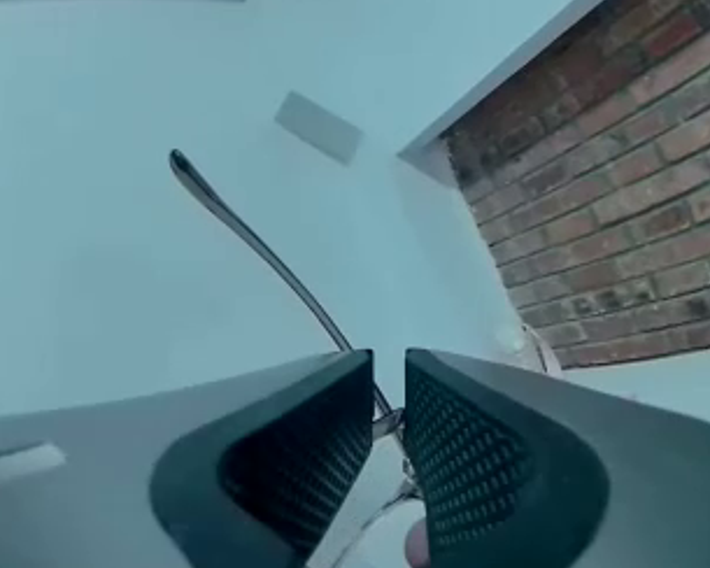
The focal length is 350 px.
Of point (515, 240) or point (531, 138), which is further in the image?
point (515, 240)

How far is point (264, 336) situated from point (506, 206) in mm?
625

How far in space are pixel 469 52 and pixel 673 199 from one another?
47.9 cm

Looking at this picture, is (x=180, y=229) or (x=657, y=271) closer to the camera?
(x=657, y=271)

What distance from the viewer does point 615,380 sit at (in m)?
0.621

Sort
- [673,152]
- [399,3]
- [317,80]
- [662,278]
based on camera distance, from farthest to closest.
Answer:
[317,80] → [399,3] → [662,278] → [673,152]

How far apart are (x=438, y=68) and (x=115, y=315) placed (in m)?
0.822

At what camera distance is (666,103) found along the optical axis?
1.345 ft

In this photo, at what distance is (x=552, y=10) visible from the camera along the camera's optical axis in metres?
0.392

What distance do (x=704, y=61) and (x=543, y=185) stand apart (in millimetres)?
403

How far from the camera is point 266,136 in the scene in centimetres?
84.3

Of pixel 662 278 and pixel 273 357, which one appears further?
pixel 273 357

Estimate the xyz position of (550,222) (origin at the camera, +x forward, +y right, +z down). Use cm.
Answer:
(69.7, 43.0, -11.9)

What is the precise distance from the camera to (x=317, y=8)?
32.13 inches

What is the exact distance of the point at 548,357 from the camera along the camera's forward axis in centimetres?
72.7

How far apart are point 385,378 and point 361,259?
0.968ft

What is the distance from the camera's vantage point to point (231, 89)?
819 millimetres

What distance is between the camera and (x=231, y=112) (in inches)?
31.92

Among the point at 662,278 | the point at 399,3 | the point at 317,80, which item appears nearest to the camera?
the point at 662,278

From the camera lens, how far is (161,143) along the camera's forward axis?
723 mm

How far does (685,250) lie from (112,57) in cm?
133.8

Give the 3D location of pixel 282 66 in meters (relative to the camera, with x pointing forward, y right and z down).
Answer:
(0.777, -0.200, -0.543)

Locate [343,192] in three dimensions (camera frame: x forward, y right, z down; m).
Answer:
(0.914, -0.034, -0.241)
